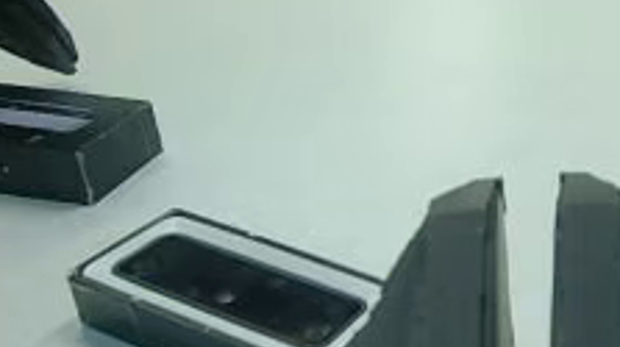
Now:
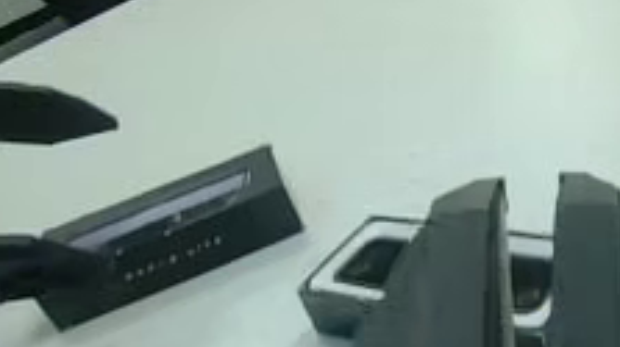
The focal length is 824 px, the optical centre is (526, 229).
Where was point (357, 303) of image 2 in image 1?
[129, 304]
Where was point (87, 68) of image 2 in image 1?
out of view
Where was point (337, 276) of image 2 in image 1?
[117, 268]
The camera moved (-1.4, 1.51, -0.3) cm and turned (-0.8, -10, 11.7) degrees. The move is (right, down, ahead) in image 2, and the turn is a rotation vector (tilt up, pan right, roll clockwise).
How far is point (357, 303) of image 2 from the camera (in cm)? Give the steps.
Same point in image 1: (129, 304)
Lens distortion: small
Without the rotation = (129, 304) rotated by (0.8, 10, -11.7) degrees = (314, 348)
Parallax in y = 348 - 303 = 45 px
Pixels from centre = 348 - 229 = 119 px
Depth = (focal length × move down - pixels from centre × move ahead) / parallax = (824 × 1.51 - 119 × (-0.3)) / 45 = (1244.24 - (-35.7)) / 45 = 1279.94 / 45 = 28.4 cm
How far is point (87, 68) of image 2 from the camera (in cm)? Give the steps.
Same point in image 1: out of view, so can't triangulate
Depth by eye ≈ 70.9 cm
